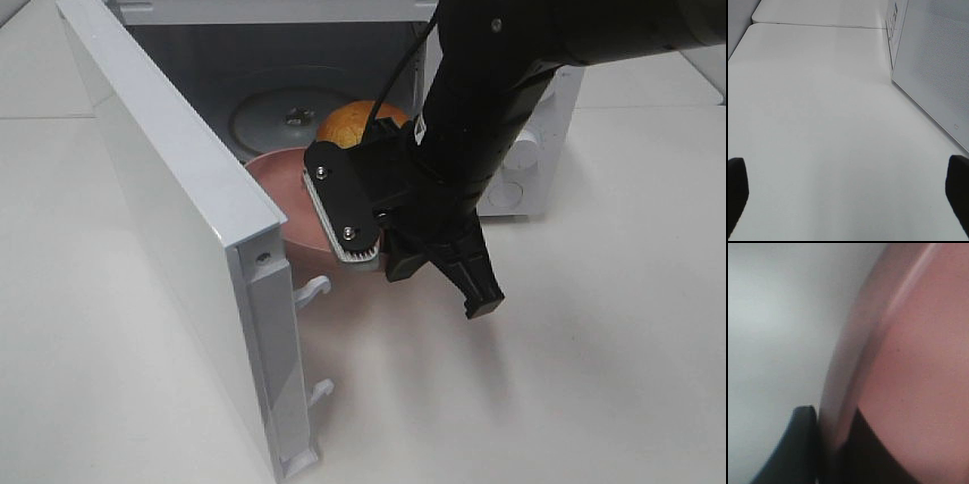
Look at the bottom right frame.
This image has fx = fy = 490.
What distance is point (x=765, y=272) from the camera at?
approximately 232 millimeters

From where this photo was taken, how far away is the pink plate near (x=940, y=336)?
approximately 142 millimeters

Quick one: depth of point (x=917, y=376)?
approximately 145 millimeters

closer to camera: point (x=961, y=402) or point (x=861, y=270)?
point (x=961, y=402)

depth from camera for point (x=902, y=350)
approximately 137 millimeters

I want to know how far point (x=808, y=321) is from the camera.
approximately 243 millimeters

